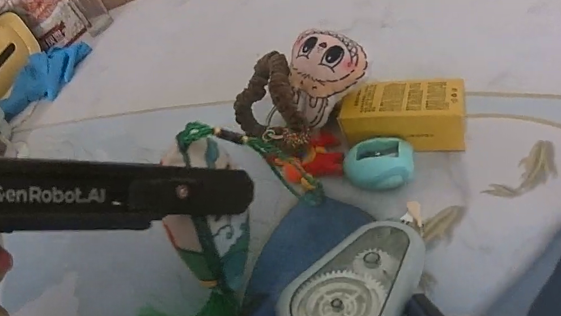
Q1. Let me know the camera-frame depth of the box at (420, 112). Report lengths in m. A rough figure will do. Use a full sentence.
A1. From where the picture was taken, the box at (420, 112) is about 0.22 m away.

